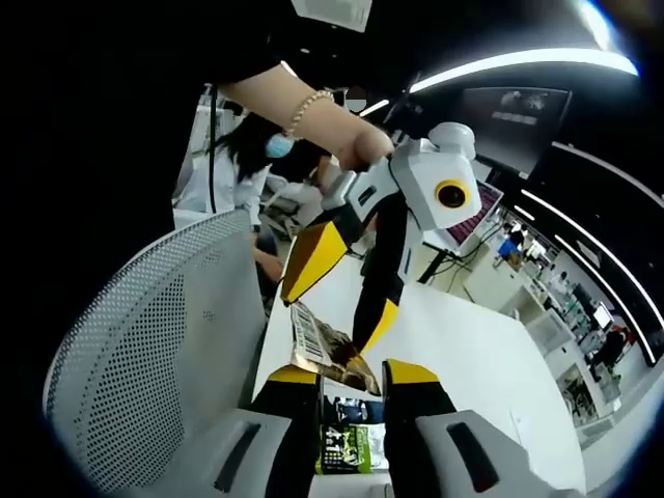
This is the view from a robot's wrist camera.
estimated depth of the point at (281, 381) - 8.2 centimetres
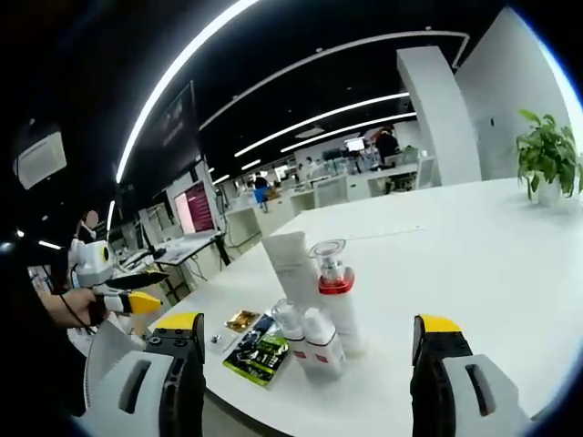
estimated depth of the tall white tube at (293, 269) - 22.0 centimetres
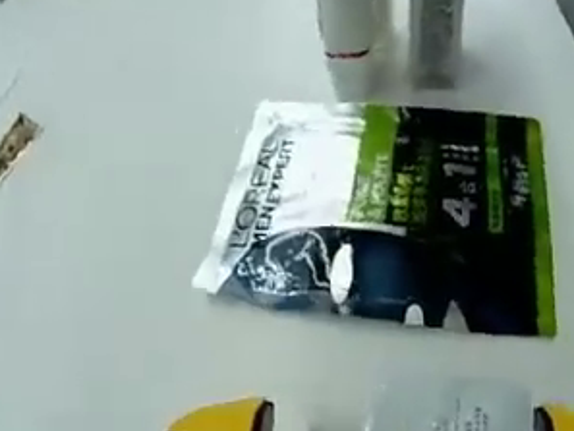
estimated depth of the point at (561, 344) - 13.4 centimetres
